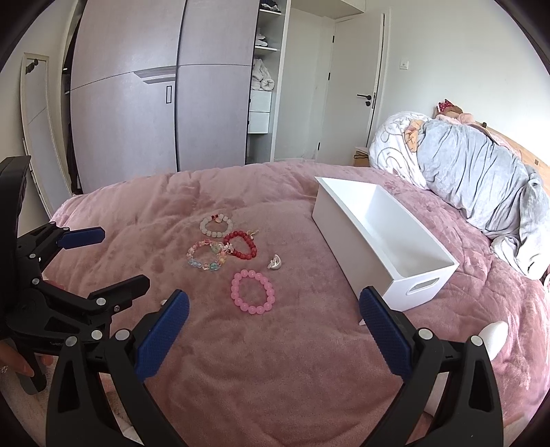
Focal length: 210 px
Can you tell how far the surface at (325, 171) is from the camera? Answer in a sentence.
The depth is 0.676 meters.
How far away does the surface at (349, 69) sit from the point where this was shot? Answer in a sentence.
The depth is 1.705 meters.
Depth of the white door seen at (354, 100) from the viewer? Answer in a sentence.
The camera is 1.793 meters from the white door seen at (354, 100).
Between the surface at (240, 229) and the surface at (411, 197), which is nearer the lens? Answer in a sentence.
The nearer one is the surface at (240, 229).
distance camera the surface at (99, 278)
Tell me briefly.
Roughly 0.250 meters.
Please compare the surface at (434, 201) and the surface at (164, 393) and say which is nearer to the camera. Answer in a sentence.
The surface at (164, 393) is nearer the lens.
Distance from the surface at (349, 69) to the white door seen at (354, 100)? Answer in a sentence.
It's about 0.396 meters.
